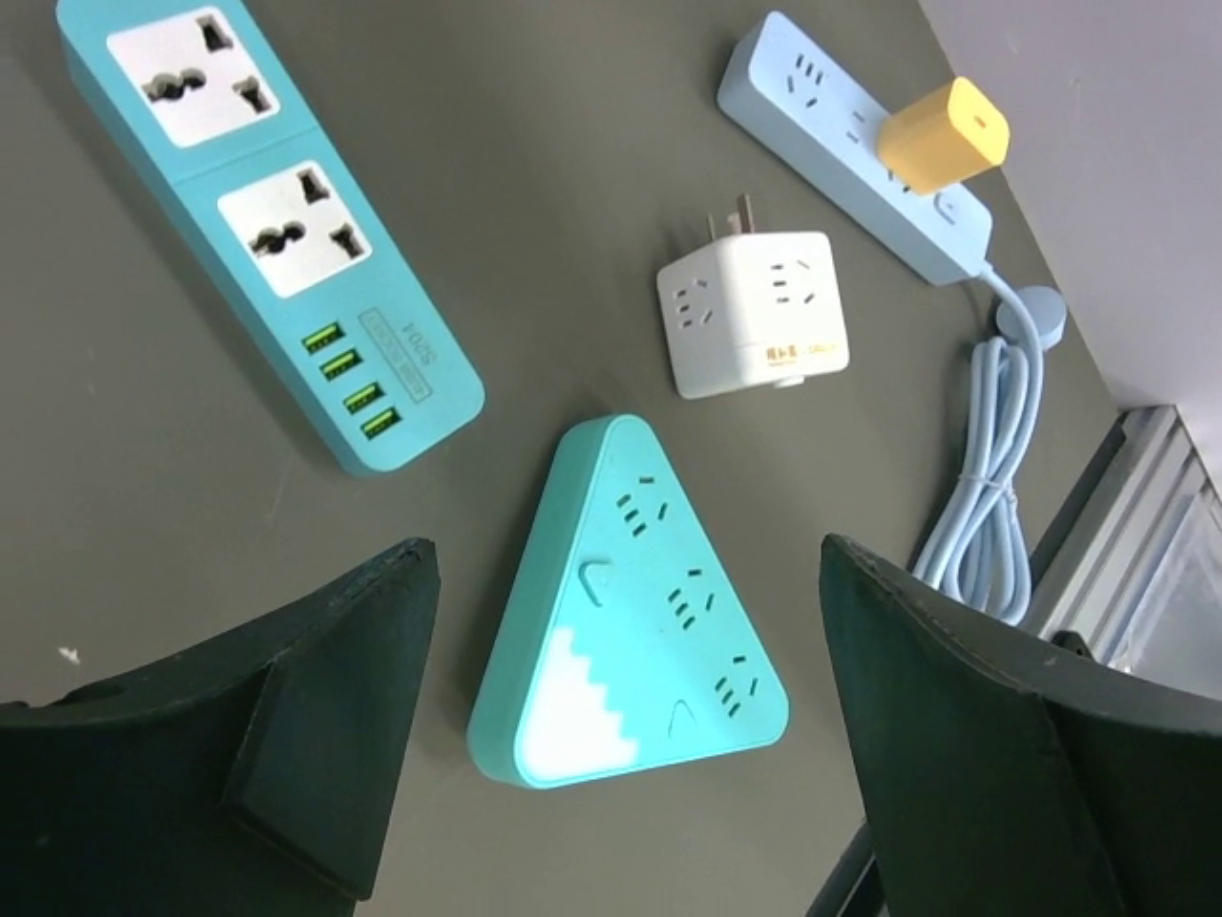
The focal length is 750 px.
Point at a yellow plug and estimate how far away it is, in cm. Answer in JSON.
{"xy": [951, 134], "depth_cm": 33.5}
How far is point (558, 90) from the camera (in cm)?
31.0
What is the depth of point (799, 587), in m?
0.359
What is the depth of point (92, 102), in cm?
21.8
